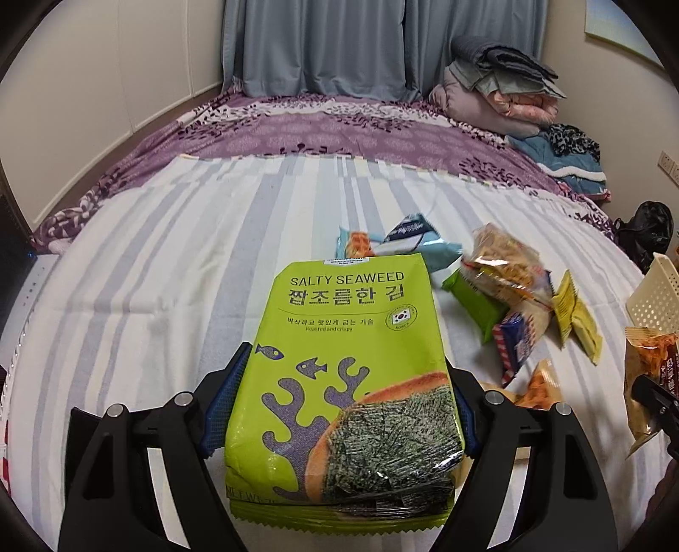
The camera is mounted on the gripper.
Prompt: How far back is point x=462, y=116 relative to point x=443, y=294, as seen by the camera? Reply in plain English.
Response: Roughly 781 mm.

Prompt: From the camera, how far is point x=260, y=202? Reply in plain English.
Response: Around 315 mm.

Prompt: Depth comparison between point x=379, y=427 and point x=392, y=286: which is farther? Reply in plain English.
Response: Farther: point x=392, y=286

